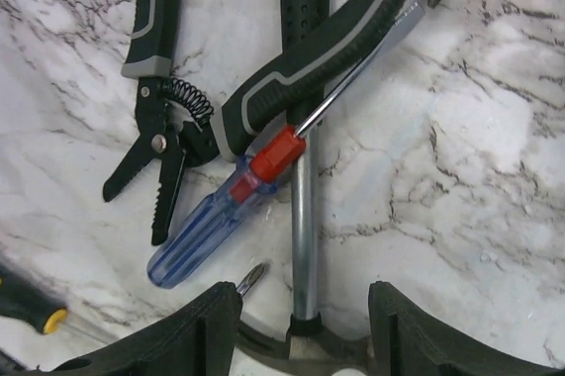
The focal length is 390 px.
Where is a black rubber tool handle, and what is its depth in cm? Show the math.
Location: (150, 54)
Endpoints: (131, 35), (175, 42)
Size in pixels = √((175 − 131)² + (42 − 35)²) = 45 px
True size ≈ 1.8 cm
Depth = focal length × true size ÷ size in pixels = 390 × 1.8 ÷ 45 = 15.6 cm
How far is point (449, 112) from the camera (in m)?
0.161
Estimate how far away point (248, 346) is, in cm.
18.7
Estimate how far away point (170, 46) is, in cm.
16.7
